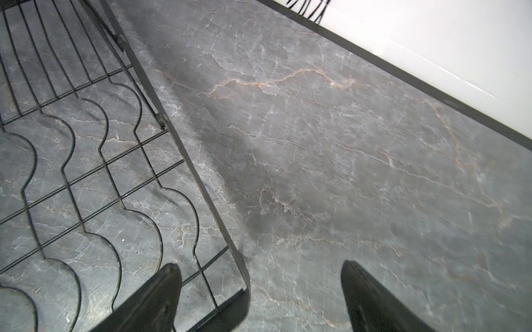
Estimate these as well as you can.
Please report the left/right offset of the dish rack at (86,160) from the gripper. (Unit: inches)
Should be 7.2 in to the left.

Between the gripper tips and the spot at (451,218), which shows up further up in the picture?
The spot at (451,218) is further up in the picture.

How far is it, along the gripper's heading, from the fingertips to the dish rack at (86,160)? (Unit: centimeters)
The dish rack at (86,160): 11.9 cm.

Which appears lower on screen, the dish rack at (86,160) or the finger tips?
The finger tips are lower in the photo.

